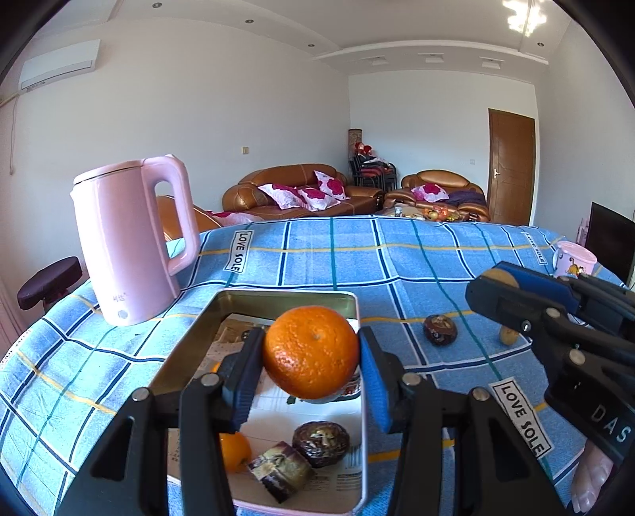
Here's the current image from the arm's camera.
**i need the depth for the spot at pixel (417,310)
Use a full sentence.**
The spot at pixel (417,310) appears at a camera distance of 0.28 meters.

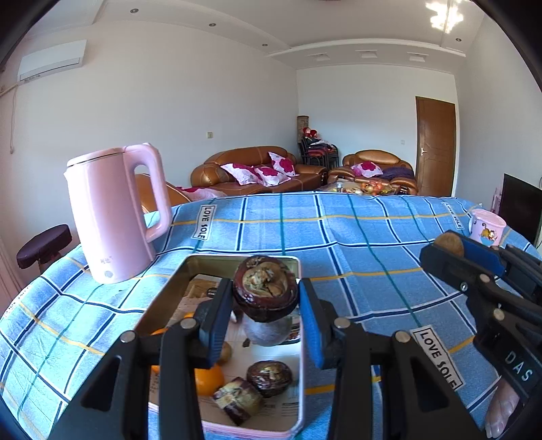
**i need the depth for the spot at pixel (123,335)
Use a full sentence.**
The spot at pixel (123,335) appears at a camera distance of 0.06 meters.

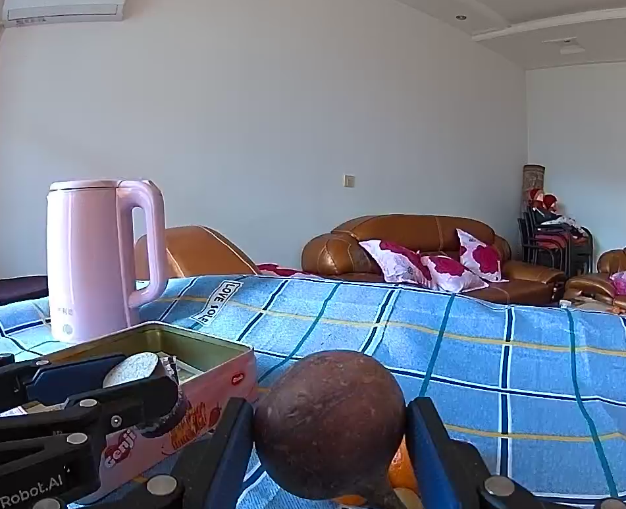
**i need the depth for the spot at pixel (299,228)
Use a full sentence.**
The spot at pixel (299,228) appears at a camera distance of 2.84 meters.

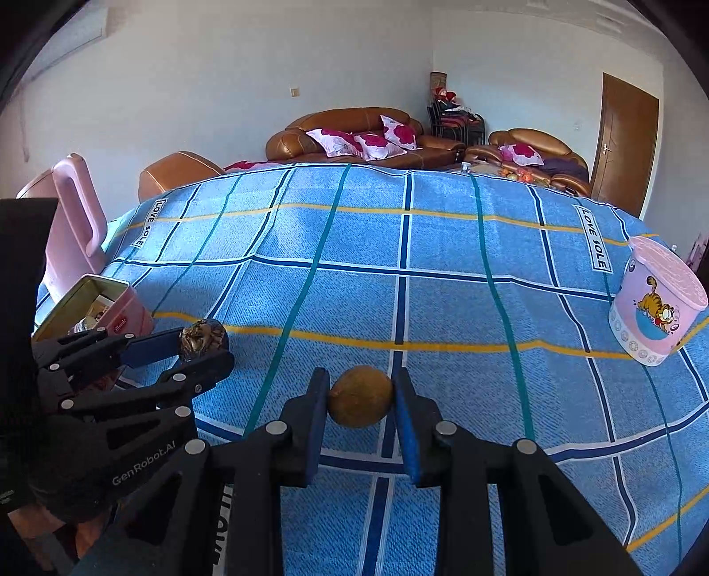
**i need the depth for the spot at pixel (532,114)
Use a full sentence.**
The spot at pixel (532,114) appears at a camera distance of 2.41 meters.

